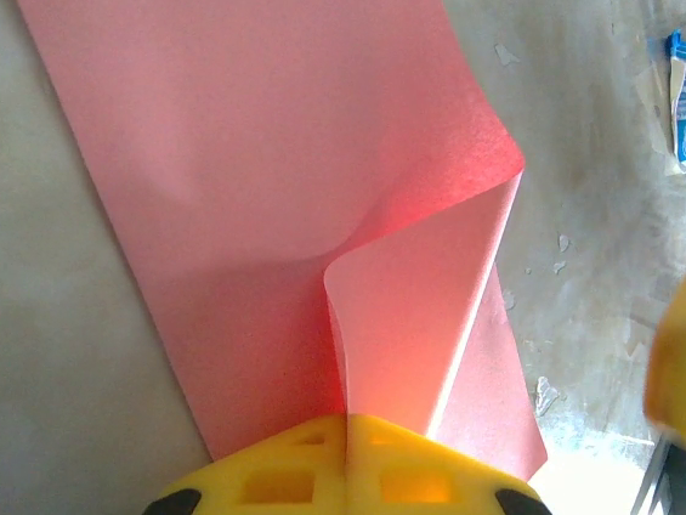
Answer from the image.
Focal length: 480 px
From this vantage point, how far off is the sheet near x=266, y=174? 0.089 m.
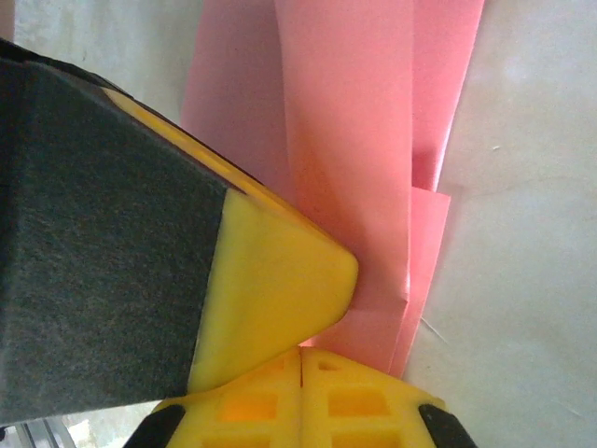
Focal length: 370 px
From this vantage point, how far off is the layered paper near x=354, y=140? 0.088 m.
